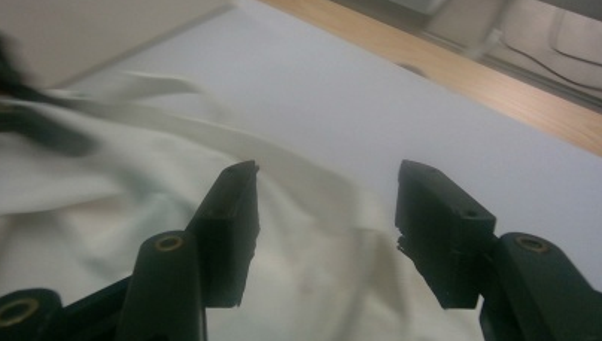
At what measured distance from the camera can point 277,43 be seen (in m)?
0.355

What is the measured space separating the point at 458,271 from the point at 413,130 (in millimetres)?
231

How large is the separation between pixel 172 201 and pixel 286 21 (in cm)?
27.0

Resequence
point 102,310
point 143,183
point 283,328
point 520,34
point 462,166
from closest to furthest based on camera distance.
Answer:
point 102,310
point 283,328
point 143,183
point 462,166
point 520,34

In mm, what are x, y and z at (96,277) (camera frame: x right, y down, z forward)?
(-123, 64, 192)

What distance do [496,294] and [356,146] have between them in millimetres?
212

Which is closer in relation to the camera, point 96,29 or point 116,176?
point 116,176

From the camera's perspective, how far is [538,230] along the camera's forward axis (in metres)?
0.233

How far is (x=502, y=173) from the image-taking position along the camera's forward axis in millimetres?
263

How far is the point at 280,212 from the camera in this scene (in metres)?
0.216

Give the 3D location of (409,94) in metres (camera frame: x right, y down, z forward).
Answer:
(0.106, -0.074, 0.316)

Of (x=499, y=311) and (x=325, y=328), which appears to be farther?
(x=325, y=328)

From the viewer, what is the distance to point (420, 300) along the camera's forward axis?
0.193m

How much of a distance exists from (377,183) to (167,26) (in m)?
0.278

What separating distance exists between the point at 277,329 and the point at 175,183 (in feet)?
0.378

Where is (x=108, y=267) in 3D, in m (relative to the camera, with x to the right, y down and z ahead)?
(-0.117, 0.059, 0.194)

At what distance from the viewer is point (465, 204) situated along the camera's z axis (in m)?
0.076

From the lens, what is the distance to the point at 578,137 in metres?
0.323

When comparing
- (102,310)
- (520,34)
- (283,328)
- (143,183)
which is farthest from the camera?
(520,34)

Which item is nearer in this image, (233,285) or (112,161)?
(233,285)

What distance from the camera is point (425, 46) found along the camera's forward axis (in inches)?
15.93

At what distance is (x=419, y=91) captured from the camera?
0.320 m

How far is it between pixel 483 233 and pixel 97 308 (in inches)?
3.16
